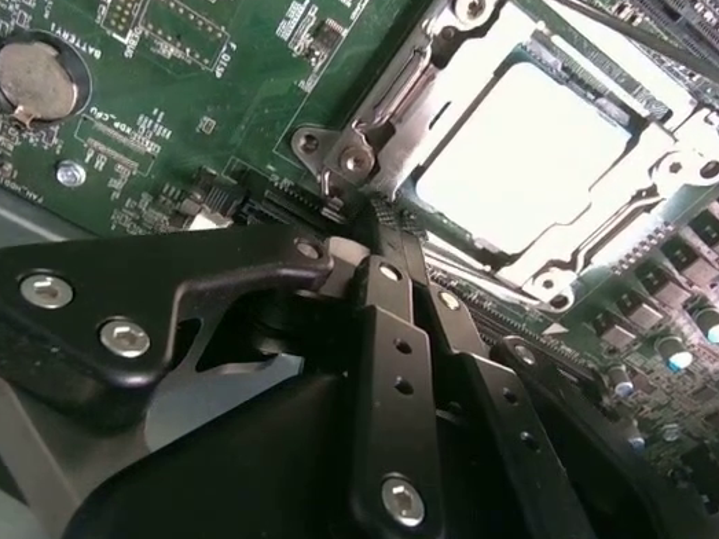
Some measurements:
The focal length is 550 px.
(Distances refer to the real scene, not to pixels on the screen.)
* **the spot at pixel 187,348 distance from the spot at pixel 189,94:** 7.8 cm.
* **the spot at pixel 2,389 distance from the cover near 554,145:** 12.7 cm.
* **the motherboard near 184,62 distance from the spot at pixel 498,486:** 12.0 cm.
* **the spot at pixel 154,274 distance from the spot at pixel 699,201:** 14.8 cm.
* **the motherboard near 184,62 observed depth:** 13.6 cm.
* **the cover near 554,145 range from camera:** 13.8 cm.
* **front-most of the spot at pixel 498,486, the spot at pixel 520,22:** The spot at pixel 498,486.
